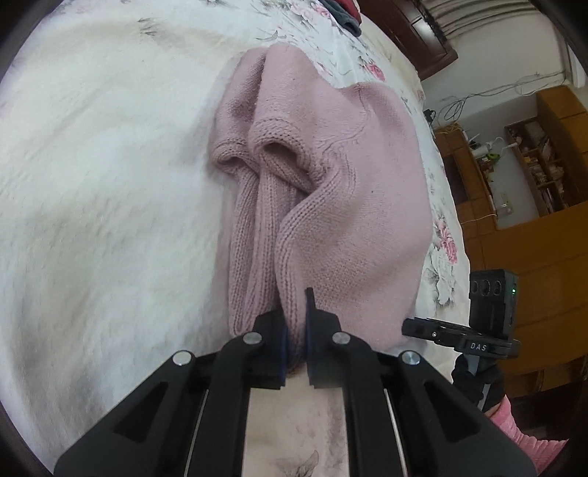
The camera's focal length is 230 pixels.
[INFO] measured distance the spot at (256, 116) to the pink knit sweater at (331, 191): 0.06 meters
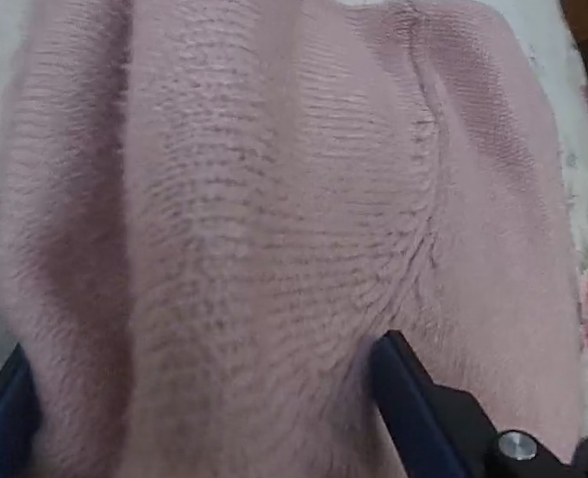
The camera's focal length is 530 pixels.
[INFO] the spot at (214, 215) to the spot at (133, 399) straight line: 0.03 meters
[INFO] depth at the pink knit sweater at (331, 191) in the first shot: 0.11 meters
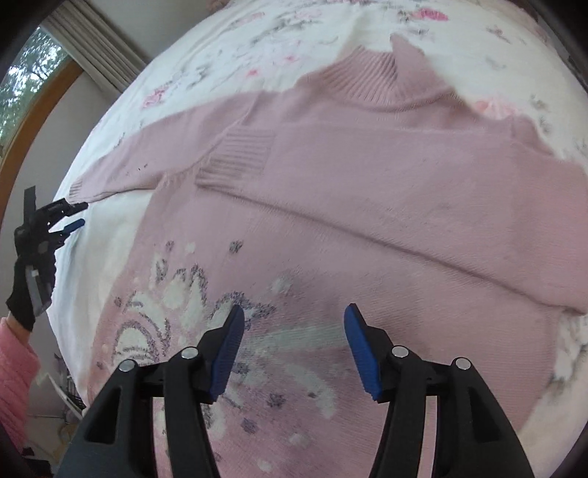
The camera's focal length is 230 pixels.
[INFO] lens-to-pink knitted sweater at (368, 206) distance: 0.16 meters
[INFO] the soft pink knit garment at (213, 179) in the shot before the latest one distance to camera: 0.08 meters
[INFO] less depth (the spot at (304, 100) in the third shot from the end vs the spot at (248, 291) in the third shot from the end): the spot at (248, 291) in the third shot from the end
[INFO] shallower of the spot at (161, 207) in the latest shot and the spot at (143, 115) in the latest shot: the spot at (161, 207) in the latest shot
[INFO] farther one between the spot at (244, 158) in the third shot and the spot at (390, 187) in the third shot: the spot at (244, 158) in the third shot
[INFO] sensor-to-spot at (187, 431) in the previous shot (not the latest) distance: 0.08 meters
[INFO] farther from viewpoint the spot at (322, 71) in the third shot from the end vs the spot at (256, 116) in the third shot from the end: the spot at (322, 71) in the third shot from the end
